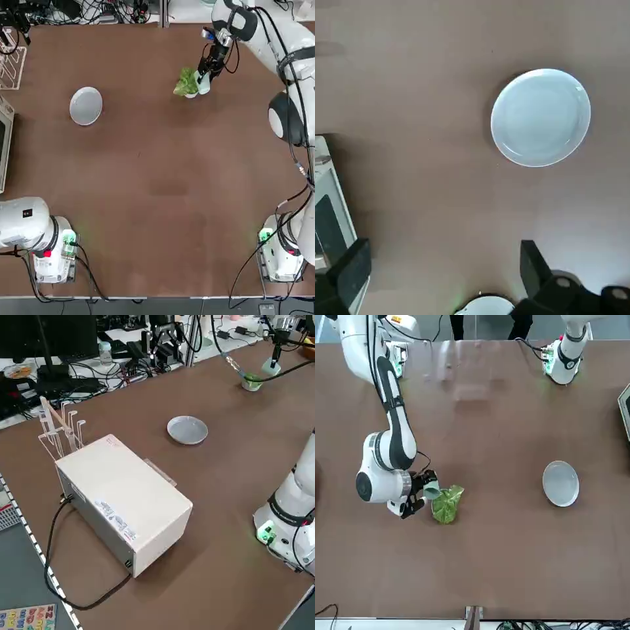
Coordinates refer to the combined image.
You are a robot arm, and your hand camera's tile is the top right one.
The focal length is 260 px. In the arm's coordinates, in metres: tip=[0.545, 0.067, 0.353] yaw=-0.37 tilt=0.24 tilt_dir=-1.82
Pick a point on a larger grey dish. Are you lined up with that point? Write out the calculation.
Larger grey dish: pixel (541, 116)
Going straight down, the gripper lands at: (453, 121)
Gap right in the picture ≈ 0.167 m
Gap up in the picture ≈ 0.009 m
Picture right, in the arm's axes = (cos(yaw), sin(yaw)) = (cos(-0.37), sin(-0.37)) = (0.932, -0.362)
Picture up, in the arm's axes = (-sin(yaw), cos(yaw)) = (0.362, 0.932)
Move = gap right × picture right + gap up × picture up = 0.167 × (0.932, -0.362) + 0.009 × (0.362, 0.932) = (0.159, -0.052) m
New position = tip + move = (0.545, 0.067) + (0.159, -0.052) = (0.704, 0.015) m
Distance to move = √(0.159² + (-0.052)²) = 0.167 m
Lined up (within 0.02 m)? 0.167 ≥ 0.02, so no
